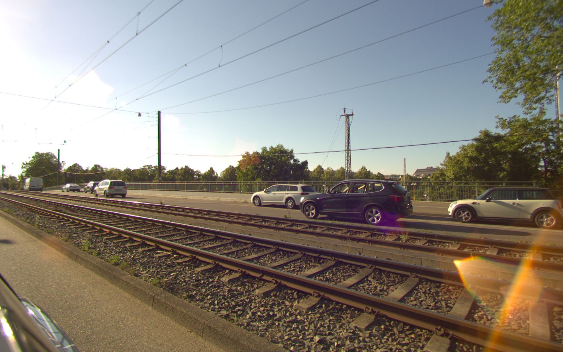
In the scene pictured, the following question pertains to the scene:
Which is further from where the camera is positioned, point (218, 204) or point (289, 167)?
point (289, 167)

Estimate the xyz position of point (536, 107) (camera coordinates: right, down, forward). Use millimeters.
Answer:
(15540, -3961, 17555)

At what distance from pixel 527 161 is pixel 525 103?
353cm

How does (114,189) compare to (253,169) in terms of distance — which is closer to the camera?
(114,189)

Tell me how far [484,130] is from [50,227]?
21.5 meters

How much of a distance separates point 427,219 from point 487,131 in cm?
1161

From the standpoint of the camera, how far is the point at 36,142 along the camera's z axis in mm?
32612

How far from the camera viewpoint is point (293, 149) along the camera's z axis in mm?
37475

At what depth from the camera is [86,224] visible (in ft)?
29.7

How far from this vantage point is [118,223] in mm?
9755

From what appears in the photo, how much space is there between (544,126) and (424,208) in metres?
15.2

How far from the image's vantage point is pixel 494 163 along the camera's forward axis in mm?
17733

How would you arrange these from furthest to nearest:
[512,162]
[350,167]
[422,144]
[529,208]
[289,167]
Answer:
1. [350,167]
2. [289,167]
3. [512,162]
4. [422,144]
5. [529,208]

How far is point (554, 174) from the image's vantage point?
21147mm

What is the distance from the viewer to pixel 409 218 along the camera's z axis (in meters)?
9.77

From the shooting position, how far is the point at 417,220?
31.8 ft

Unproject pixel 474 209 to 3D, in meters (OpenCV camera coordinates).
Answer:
(7.75, 1.31, 11.50)

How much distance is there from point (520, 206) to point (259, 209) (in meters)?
11.9

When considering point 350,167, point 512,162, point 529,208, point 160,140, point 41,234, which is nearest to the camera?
point 41,234

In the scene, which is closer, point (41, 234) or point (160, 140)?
point (41, 234)

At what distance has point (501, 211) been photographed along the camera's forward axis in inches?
429

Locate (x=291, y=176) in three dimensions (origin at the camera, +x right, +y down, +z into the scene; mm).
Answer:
(1640, 146, 32966)

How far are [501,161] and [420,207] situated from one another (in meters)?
12.1
